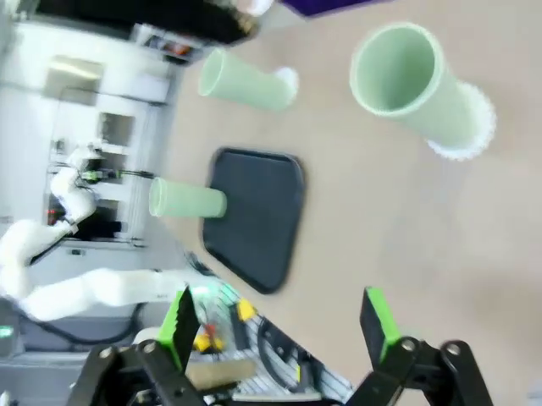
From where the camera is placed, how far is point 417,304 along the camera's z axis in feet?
1.13

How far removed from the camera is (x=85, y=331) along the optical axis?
3.92 m

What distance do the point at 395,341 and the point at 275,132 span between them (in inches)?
21.11

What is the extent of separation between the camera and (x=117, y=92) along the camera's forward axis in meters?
3.60

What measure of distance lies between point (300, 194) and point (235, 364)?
0.57 meters

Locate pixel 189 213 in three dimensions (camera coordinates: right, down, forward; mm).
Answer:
(-194, 5, 673)

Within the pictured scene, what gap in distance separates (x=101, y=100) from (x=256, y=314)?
12.872 feet

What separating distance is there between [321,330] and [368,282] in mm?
122

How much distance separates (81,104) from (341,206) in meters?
4.16

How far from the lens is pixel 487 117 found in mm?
288

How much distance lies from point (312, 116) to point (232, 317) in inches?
26.02

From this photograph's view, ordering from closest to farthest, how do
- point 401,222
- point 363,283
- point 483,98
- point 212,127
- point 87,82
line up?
point 483,98, point 401,222, point 363,283, point 212,127, point 87,82

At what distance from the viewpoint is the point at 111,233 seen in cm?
384.2

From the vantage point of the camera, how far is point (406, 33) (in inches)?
8.67

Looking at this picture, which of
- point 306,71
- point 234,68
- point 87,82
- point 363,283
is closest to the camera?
point 363,283

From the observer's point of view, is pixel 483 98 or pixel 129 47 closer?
pixel 483 98

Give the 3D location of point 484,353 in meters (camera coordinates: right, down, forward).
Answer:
(0.238, 0.162, 0.265)

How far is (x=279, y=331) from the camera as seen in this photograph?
73.8 cm

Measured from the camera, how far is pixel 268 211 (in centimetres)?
58.7

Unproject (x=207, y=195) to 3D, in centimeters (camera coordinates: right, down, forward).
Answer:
(-15.7, -3.5, 69.1)

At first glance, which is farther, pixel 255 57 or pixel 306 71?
pixel 255 57

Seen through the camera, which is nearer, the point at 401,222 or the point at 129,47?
the point at 401,222

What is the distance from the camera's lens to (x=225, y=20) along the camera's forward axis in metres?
2.11
